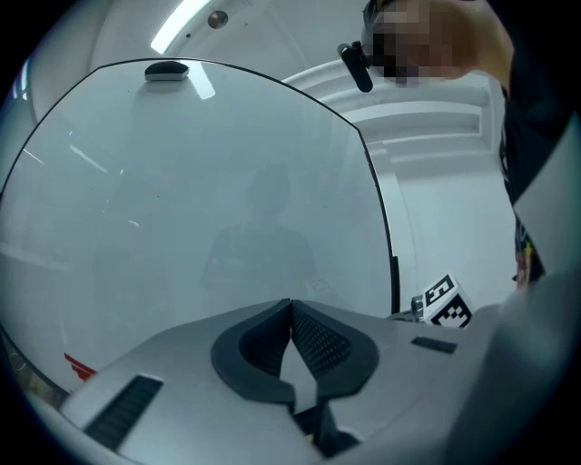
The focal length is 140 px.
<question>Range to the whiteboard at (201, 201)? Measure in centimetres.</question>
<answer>The depth is 16.3 cm.</answer>
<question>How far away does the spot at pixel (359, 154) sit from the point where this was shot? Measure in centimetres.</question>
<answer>About 42.6 cm from the camera.</answer>
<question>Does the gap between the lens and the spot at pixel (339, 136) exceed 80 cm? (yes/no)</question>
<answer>no</answer>
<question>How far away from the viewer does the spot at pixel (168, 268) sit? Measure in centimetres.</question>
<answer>The depth is 12.8 cm.</answer>
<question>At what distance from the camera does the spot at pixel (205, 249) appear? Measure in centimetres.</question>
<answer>I'd estimate 15.4 cm.</answer>
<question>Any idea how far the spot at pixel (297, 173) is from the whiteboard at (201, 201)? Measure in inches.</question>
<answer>7.0 in</answer>
